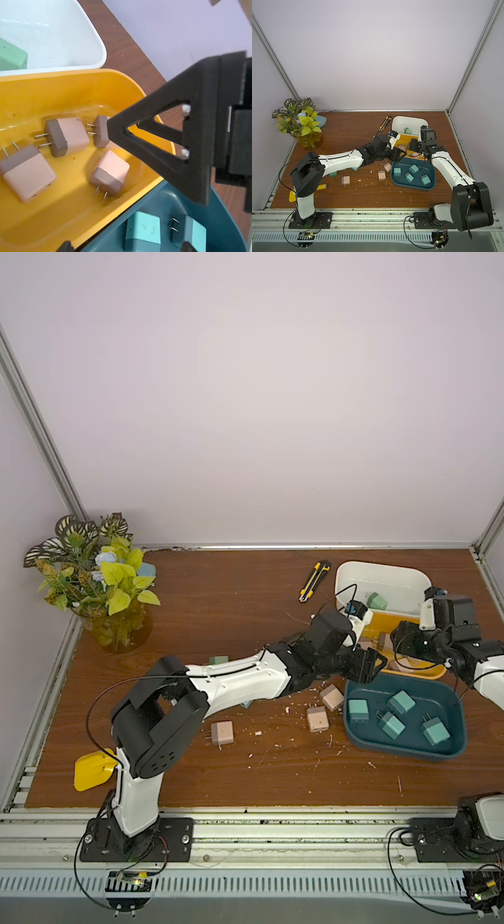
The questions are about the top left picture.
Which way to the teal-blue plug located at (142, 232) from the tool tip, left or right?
Pretty sure it's right.
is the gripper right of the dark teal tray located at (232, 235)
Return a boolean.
false
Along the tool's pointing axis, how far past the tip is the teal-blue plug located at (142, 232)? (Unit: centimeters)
Still 8cm.
